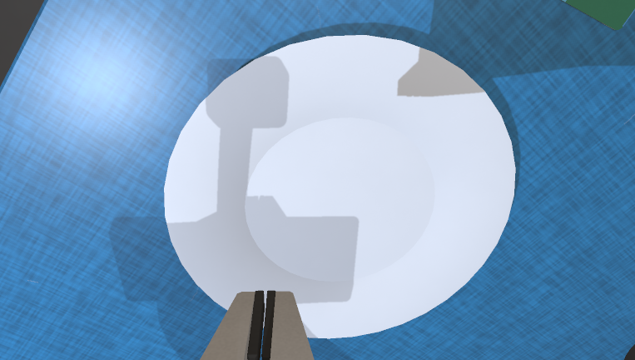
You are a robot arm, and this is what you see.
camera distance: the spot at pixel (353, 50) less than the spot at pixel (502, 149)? yep
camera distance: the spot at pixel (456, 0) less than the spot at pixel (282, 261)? yep
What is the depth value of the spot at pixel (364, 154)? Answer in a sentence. The scene depth at the spot at pixel (364, 154) is 8.9 inches.
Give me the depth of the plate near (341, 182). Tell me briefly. The plate near (341, 182) is at a depth of 9.2 inches.
